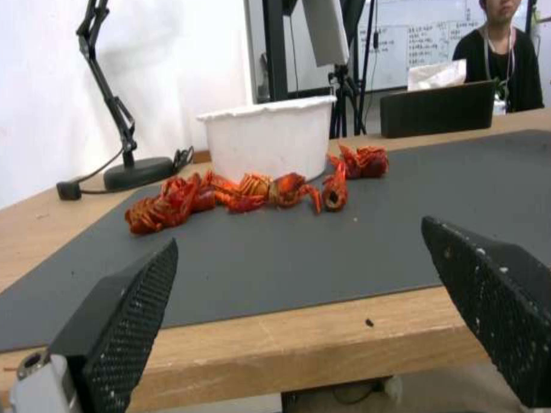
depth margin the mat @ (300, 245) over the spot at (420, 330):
0.107 m
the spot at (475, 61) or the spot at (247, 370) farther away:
the spot at (475, 61)
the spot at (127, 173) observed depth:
0.595 m
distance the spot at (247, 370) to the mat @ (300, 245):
0.118 m
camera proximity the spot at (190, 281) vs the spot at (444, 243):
the spot at (444, 243)
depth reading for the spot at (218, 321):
0.185 m
